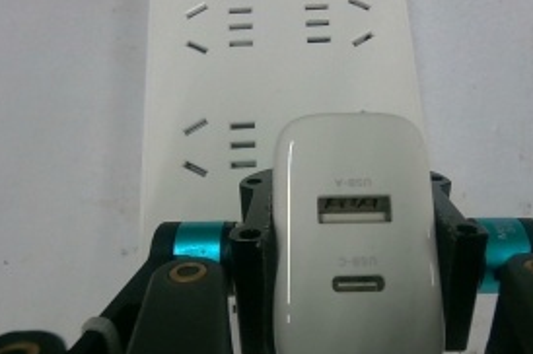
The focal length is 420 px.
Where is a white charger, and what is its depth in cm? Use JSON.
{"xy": [356, 302], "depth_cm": 7.8}
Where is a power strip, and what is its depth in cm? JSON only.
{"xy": [259, 61], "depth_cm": 13.5}
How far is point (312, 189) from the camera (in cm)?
8.5
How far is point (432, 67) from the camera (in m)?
0.169
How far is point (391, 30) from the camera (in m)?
0.138
